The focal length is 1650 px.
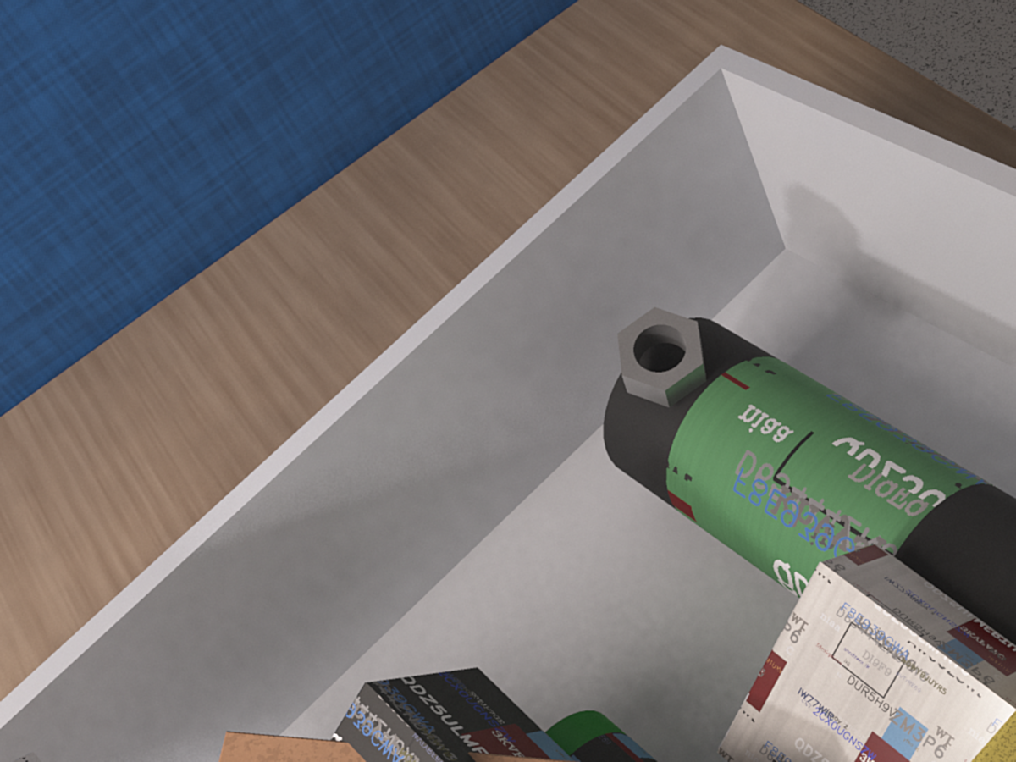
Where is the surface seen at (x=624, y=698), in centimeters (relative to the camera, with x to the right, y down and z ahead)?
(4.7, 13.0, 67.4)

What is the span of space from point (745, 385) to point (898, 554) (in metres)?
0.102

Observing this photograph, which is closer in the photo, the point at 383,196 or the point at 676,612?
the point at 676,612

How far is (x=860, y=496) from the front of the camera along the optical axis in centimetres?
60.2

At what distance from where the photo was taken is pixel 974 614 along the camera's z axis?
1.841 ft

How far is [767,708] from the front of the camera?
0.562 meters

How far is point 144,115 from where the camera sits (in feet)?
2.933

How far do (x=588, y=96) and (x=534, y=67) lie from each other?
0.051m

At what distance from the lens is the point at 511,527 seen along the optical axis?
2.465ft

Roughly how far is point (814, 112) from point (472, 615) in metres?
0.261

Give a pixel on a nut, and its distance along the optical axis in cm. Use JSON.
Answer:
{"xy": [651, 335], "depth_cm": 66.5}

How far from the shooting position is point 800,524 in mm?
614

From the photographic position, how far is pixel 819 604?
54.6cm

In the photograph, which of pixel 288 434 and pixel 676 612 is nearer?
pixel 676 612

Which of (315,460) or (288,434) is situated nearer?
(315,460)

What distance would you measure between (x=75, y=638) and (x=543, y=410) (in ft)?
0.739

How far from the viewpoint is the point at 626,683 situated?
67.8 centimetres

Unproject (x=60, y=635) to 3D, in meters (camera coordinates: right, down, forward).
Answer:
(-0.221, 0.126, 0.817)
